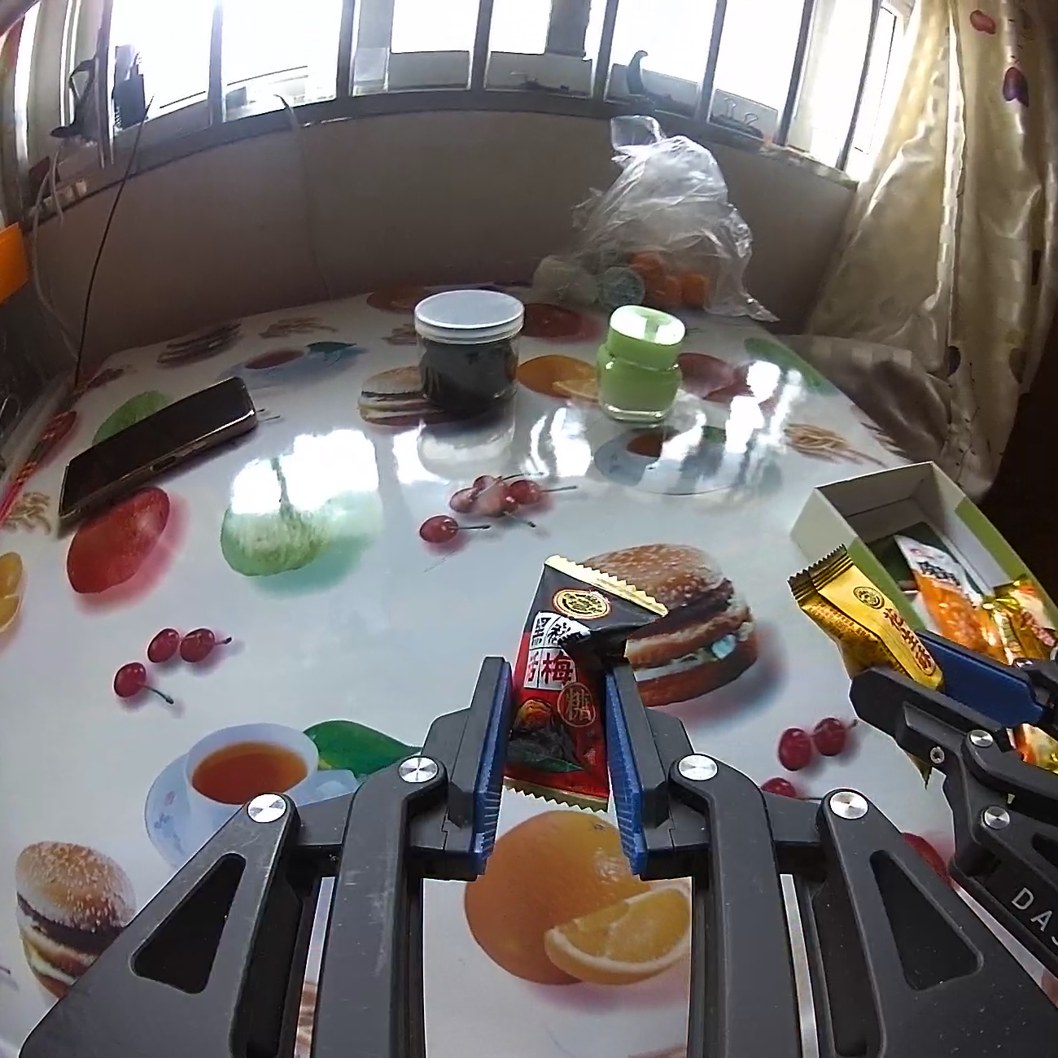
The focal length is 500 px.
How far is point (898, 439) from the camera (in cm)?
55.8
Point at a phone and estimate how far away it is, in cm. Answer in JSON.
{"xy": [156, 444], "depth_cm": 25.4}
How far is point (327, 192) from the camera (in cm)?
37.9
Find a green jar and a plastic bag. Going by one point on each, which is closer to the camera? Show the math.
Green jar: pixel (640, 363), depth ≈ 29.0 cm
Plastic bag: pixel (657, 237), depth ≈ 39.7 cm
Comparison: 29.0 < 39.7
Answer: green jar
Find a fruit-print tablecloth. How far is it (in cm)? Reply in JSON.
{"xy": [360, 570], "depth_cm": 22.1}
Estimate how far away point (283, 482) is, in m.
0.25
